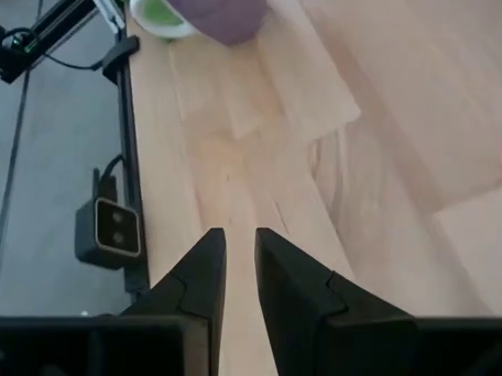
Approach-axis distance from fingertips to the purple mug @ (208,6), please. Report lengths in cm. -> 21.8 cm in the pointing direction.
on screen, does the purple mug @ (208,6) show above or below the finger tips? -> In the frame, the purple mug @ (208,6) is above the finger tips.
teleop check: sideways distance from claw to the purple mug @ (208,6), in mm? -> Around 12 mm to the left.
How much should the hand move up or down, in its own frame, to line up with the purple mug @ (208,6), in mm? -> Shift 86 mm up.
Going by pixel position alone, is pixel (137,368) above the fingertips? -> No.
